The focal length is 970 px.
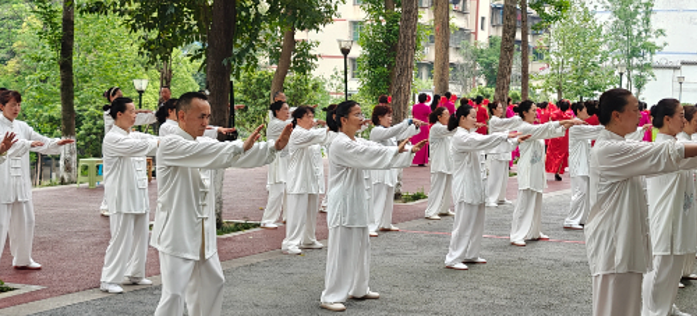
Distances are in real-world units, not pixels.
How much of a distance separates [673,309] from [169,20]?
278 inches

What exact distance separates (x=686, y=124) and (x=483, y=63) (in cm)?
4290

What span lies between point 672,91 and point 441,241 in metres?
33.7

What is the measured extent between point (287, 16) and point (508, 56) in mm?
11326

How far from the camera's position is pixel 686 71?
137ft

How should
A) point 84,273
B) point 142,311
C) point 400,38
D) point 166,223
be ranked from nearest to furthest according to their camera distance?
point 166,223, point 142,311, point 84,273, point 400,38

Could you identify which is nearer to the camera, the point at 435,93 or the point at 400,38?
the point at 400,38

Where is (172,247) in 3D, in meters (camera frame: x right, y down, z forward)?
(-1.09, 0.56, 6.20)

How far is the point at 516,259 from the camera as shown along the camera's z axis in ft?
34.6

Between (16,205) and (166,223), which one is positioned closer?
(166,223)

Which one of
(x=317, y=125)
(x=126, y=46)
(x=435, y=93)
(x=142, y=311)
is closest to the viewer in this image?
(x=142, y=311)

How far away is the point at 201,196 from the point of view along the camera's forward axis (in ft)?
21.1

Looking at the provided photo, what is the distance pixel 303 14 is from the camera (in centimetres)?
1127

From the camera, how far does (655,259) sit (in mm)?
7047

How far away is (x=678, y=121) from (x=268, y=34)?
864 cm

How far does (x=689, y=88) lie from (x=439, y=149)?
30.7 meters

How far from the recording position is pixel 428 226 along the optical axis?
13.6 metres

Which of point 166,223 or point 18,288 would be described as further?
point 18,288

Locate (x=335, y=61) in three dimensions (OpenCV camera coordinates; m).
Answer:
(-0.64, -4.91, 49.77)

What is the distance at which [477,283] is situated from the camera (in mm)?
9034

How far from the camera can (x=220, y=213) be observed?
41.8ft

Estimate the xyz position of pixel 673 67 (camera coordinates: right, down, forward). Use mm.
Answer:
(14452, -4023, 42289)

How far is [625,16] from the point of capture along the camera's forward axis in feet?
131
